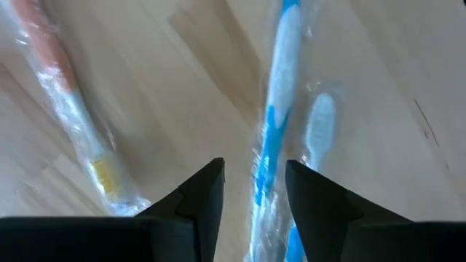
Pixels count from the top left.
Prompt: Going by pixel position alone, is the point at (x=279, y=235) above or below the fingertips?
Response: below

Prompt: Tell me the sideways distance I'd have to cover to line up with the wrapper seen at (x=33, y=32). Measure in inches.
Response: left 4.5 inches

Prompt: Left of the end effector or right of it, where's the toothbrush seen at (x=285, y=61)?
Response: right

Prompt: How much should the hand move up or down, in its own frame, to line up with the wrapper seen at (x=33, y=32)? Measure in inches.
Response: up 2.5 inches

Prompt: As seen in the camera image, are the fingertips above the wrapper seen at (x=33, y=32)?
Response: no

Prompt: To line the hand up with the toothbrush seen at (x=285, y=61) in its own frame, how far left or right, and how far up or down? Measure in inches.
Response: right 0.7 inches, up 1.9 inches

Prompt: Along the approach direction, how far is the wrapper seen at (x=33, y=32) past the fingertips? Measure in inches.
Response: approx. 1.3 inches

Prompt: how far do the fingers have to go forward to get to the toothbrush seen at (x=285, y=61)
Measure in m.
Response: approx. 0.037 meters

